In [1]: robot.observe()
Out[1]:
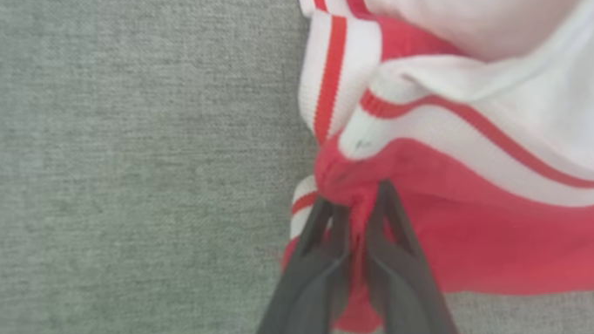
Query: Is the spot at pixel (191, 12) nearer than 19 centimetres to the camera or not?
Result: yes
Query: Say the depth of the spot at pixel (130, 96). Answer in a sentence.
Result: The scene depth at the spot at pixel (130, 96) is 13.4 centimetres.
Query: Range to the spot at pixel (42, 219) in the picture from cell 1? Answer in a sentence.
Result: Relative to the camera, the spot at pixel (42, 219) in the picture from cell 1 sits at a depth of 13.0 centimetres.
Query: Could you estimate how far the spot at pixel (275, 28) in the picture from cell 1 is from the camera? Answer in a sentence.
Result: The spot at pixel (275, 28) in the picture from cell 1 sits 13.8 centimetres from the camera.
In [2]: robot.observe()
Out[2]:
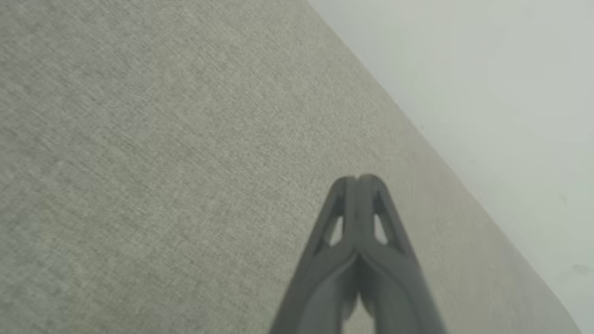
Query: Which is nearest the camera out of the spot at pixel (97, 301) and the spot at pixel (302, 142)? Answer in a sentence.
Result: Of the spot at pixel (97, 301) and the spot at pixel (302, 142), the lower depth value goes to the spot at pixel (97, 301).
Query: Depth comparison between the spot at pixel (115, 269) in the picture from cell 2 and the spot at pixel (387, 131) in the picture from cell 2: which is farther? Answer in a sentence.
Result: Between the spot at pixel (115, 269) in the picture from cell 2 and the spot at pixel (387, 131) in the picture from cell 2, the object deeper in the scene is the spot at pixel (387, 131) in the picture from cell 2.
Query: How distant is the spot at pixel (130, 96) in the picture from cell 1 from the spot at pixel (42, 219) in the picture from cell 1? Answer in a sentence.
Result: The spot at pixel (130, 96) in the picture from cell 1 lies at a distance from the spot at pixel (42, 219) in the picture from cell 1 of about 4.1 centimetres.
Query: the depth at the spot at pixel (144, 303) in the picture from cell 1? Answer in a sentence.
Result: The spot at pixel (144, 303) in the picture from cell 1 has a depth from the camera of 13.1 centimetres.
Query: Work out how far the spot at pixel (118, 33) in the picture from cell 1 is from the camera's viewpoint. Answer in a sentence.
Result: The z-distance from the camera to the spot at pixel (118, 33) in the picture from cell 1 is 13.5 centimetres.
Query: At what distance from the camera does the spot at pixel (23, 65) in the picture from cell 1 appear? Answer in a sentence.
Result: The scene depth at the spot at pixel (23, 65) in the picture from cell 1 is 13.3 centimetres.
